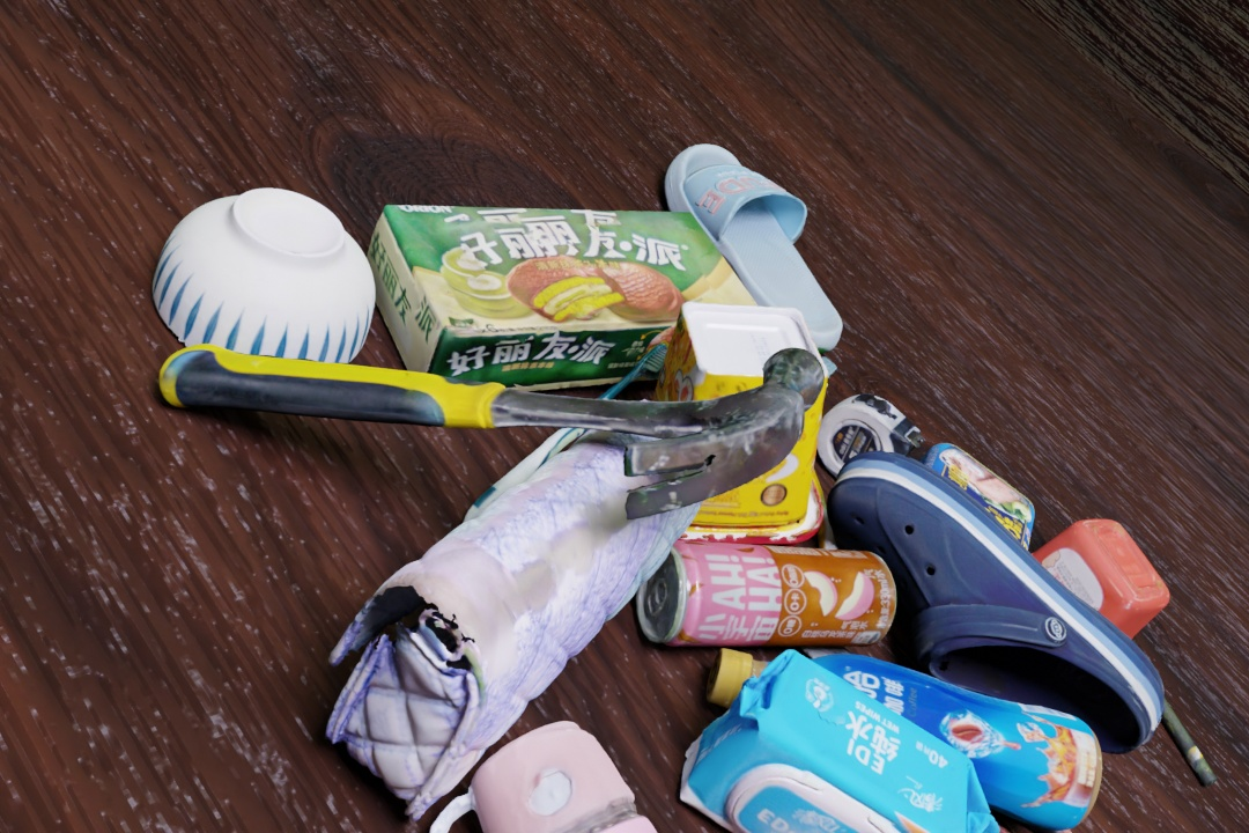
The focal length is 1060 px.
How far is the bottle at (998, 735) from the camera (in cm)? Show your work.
Opposite edges: (722, 650), (1099, 790)
Actual size: about 22.3 cm
Apparent size = sqrt((1099 - 722)^2 + (790 - 650)^2) = 402 px
Distance from the camera = focal length * actual size / apparent size = 1060 * 22.3 / 402 = 58.8 cm
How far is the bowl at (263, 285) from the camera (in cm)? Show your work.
Opposite edges: (152, 279), (374, 281)
Actual size: about 12.5 cm
Apparent size = sqrt((374 - 152)^2 + (281 - 279)^2) = 222 px
Distance from the camera = focal length * actual size / apparent size = 1060 * 12.5 / 222 = 59.7 cm
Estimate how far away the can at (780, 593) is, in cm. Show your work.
Opposite edges: (636, 593), (895, 601)
Actual size: about 14.9 cm
Apparent size = sqrt((895 - 636)^2 + (601 - 593)^2) = 259 px
Distance from the camera = focal length * actual size / apparent size = 1060 * 14.9 / 259 = 61.0 cm
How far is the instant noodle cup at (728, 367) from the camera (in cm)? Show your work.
Opposite edges: (741, 305), (741, 542)
Actual size: about 14.3 cm
Apparent size = 542 - 305 = 237 px
Distance from the camera = focal length * actual size / apparent size = 1060 * 14.3 / 237 = 64.0 cm
